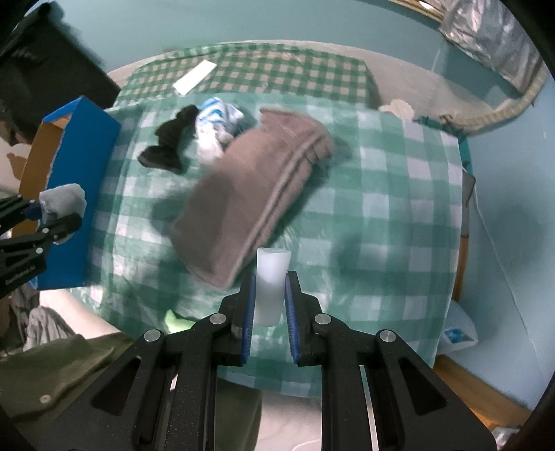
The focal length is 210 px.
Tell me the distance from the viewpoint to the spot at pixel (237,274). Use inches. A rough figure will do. 8 inches
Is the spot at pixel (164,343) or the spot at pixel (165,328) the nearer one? the spot at pixel (164,343)
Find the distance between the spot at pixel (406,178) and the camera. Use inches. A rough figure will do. 9 inches
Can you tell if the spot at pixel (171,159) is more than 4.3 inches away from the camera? yes
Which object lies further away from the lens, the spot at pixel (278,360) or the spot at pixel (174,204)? the spot at pixel (174,204)
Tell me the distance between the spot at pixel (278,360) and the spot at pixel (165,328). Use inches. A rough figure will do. 6 inches
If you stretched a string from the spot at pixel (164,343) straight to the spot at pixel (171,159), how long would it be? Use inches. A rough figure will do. 9 inches
